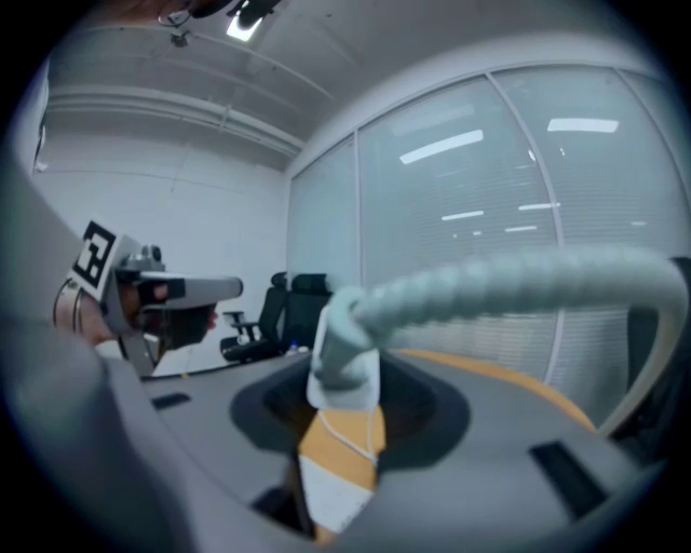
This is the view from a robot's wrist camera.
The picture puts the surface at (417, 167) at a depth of eighty-one centimetres.
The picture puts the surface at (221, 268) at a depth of one hundred forty-nine centimetres.
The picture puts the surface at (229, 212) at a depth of one hundred fifty-five centimetres.
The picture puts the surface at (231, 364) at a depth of one hundred forty-five centimetres.
